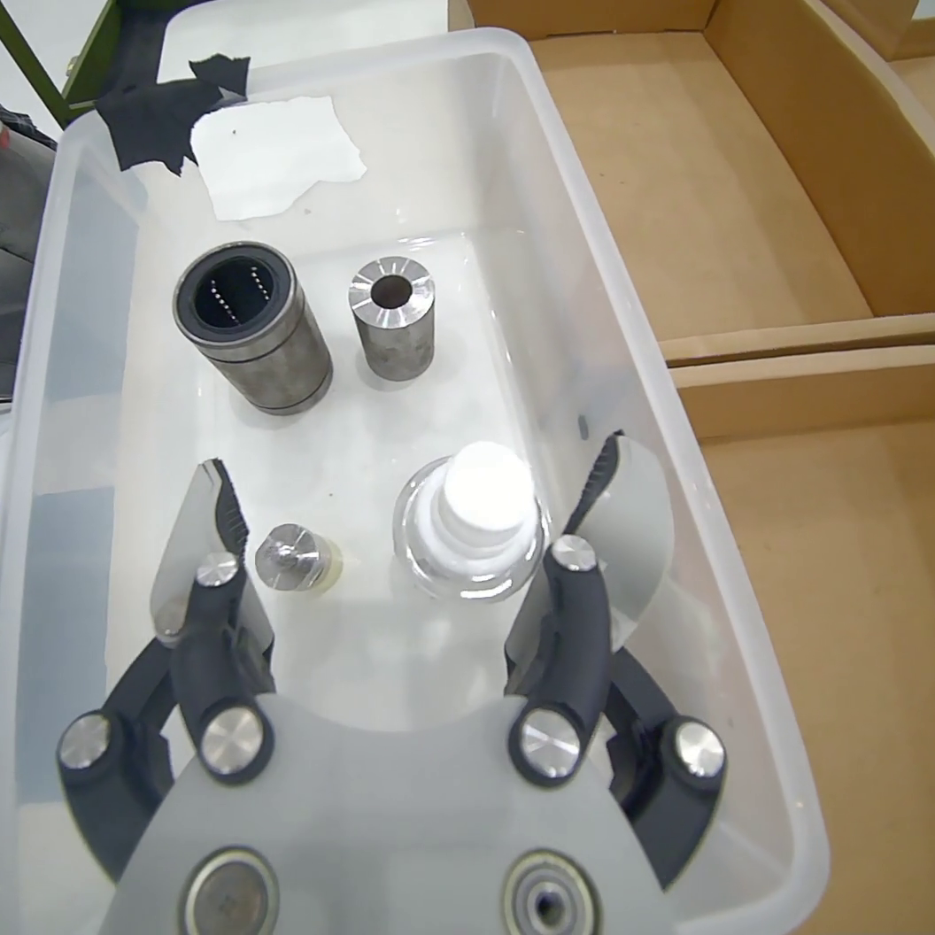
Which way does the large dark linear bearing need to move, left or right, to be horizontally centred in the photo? right
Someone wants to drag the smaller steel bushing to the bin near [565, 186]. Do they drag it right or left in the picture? right
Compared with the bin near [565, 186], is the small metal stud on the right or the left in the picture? left
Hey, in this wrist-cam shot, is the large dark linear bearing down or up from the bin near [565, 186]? down
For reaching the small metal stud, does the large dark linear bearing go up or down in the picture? down
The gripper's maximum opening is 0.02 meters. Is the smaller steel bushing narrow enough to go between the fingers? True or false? False.
